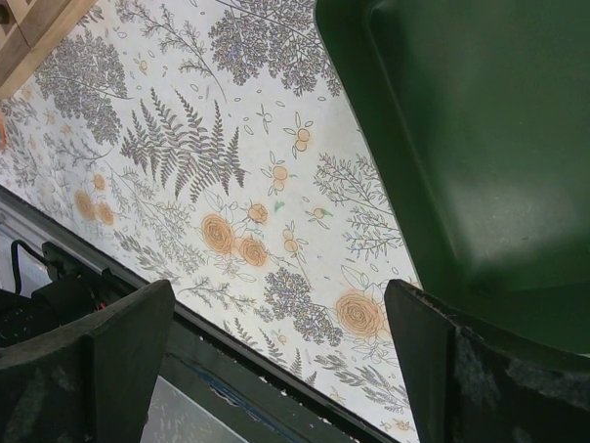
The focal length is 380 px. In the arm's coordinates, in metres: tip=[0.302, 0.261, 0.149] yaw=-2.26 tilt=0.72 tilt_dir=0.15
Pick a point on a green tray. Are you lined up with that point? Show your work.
Green tray: pixel (469, 90)
Going straight down, the gripper lands at: (391, 198)
Offset right in the picture ≈ 0.037 m
Offset up in the picture ≈ 0.068 m
Picture right, in the arm's axes = (cos(yaw), sin(yaw)) = (cos(-2.26), sin(-2.26)) = (-0.636, -0.772)
Picture up, in the arm's axes = (-sin(yaw), cos(yaw)) = (0.772, -0.636)
Move = offset right × picture right + offset up × picture up = 0.037 × (-0.636, -0.772) + 0.068 × (0.772, -0.636) = (0.029, -0.072) m
Goal = tip + move = (0.302, 0.261) + (0.029, -0.072) = (0.331, 0.189) m
Length of the move = √(0.029² + (-0.072)²) = 0.078 m
Lined up (within 0.02 m)? 0.078 ≥ 0.02, so no
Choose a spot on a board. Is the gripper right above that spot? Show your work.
Board: pixel (2, 53)
Going straight down, the gripper lands at: (391, 198)
Offset right in the picture ≈ -0.405 m
Offset up in the picture ≈ 0.099 m
Picture right, in the arm's axes = (cos(yaw), sin(yaw)) = (cos(-2.26), sin(-2.26)) = (-0.636, -0.772)
Picture up, in the arm's axes = (-sin(yaw), cos(yaw)) = (0.772, -0.636)
Move = offset right × picture right + offset up × picture up = -0.405 × (-0.636, -0.772) + 0.099 × (0.772, -0.636) = (0.334, 0.250) m
Goal = tip + move = (0.302, 0.261) + (0.334, 0.250) = (0.636, 0.511) m
Length of the move = √(0.334² + 0.250²) = 0.417 m
Lined up (within 0.02 m)? 0.417 ≥ 0.02, so no
